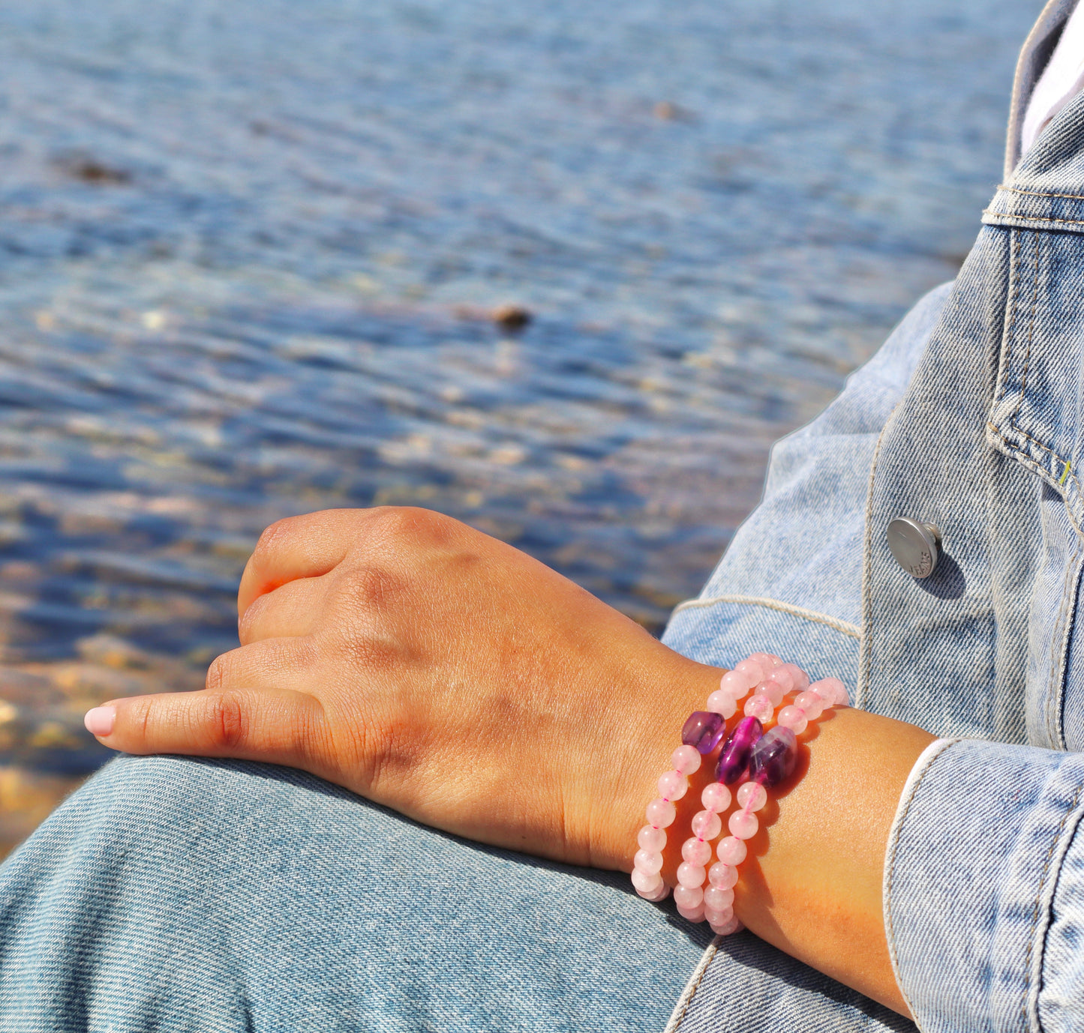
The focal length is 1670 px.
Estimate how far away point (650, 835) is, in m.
0.391
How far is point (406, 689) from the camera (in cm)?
41.2
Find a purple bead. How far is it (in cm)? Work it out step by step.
Location: (738, 750)
Endpoints: (722, 782), (753, 718)
Span in pixels = √((753 − 722)² + (782 − 718)²) = 71 px
Actual span ≈ 1.7 cm
Depth = focal length × actual span / span in pixels = 1670 × 1.7 / 71 = 40.0 cm
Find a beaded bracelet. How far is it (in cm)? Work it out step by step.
Location: (730, 768)
Endpoints: (677, 908), (786, 664)
Span in pixels = √((786 − 677)² + (908 − 664)²) = 267 px
Actual span ≈ 6.3 cm
Depth = focal length × actual span / span in pixels = 1670 × 6.3 / 267 = 39.4 cm
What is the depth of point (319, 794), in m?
0.406
